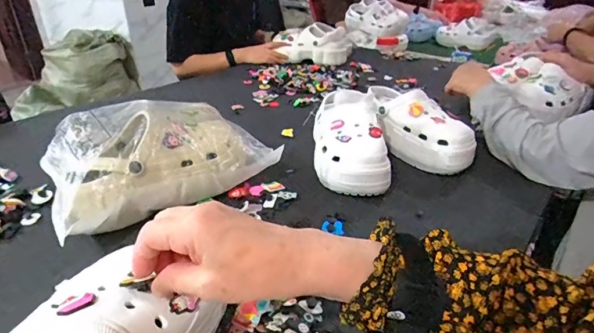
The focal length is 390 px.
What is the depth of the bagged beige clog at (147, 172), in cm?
58.1
